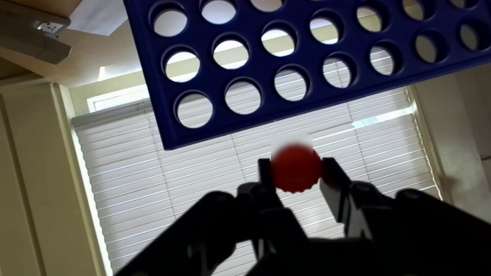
If I drew a straight line from the orange disc at (296,168) to the blue board at (260,69), how long would it be? Round it. 8 centimeters
narrower than 7.1 centimeters, the orange disc at (296,168)? Write 1 for yes and 0 for no. 1
Which one is less deep in the scene, the blue board at (260,69) or the orange disc at (296,168)? The orange disc
